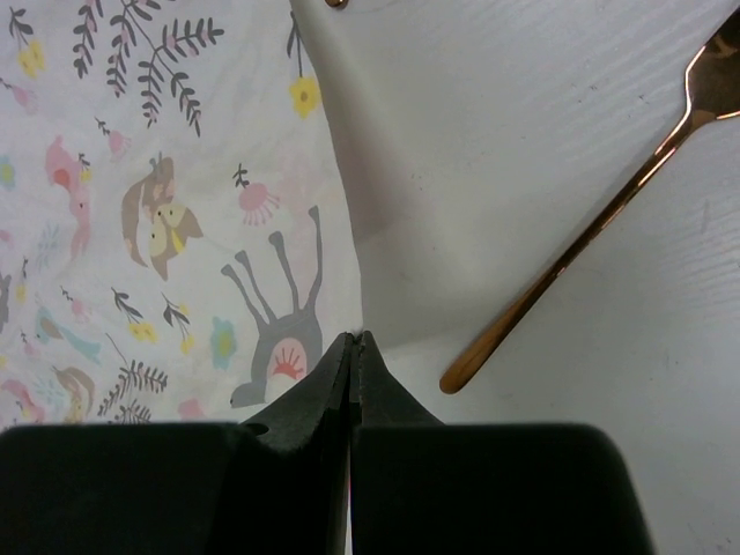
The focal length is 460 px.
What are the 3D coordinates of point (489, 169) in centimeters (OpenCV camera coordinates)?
(4.4, -4.2, 17.2)

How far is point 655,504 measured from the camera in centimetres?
20.1

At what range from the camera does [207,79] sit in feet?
0.694

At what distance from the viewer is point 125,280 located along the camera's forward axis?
313 mm

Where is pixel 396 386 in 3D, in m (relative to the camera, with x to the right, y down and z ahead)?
(0.005, 0.022, 0.097)

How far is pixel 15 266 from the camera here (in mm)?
380

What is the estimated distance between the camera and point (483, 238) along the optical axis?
0.185 m

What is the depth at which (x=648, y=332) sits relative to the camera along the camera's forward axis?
171 millimetres

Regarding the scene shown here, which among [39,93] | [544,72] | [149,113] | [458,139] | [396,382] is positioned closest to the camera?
[396,382]

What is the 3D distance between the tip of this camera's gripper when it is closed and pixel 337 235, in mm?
75

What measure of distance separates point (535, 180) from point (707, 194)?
0.174 feet

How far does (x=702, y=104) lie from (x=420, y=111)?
90 mm

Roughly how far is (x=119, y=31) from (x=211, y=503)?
0.859 ft

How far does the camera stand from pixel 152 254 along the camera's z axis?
0.946ft

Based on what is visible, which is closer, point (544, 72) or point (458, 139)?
point (544, 72)

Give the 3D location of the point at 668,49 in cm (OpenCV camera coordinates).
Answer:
(8.8, -6.9, 13.4)

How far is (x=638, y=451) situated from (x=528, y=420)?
4.6 centimetres

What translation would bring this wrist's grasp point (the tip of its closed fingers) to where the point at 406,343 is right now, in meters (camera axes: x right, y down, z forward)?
(0.022, 0.012, 0.076)

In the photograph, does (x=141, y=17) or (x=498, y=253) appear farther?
(x=141, y=17)

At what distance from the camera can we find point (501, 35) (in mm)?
152

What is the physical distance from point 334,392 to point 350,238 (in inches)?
4.73

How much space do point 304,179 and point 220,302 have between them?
0.106m

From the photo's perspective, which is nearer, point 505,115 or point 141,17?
point 505,115

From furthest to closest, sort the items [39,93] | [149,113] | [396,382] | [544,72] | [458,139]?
1. [39,93]
2. [149,113]
3. [458,139]
4. [544,72]
5. [396,382]

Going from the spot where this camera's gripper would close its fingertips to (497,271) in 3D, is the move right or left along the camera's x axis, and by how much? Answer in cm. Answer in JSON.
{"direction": "right", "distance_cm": 5.7}

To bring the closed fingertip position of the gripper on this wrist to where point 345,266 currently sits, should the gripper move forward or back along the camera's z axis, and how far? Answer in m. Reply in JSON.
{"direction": "forward", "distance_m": 0.064}

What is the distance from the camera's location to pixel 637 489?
20.1 centimetres
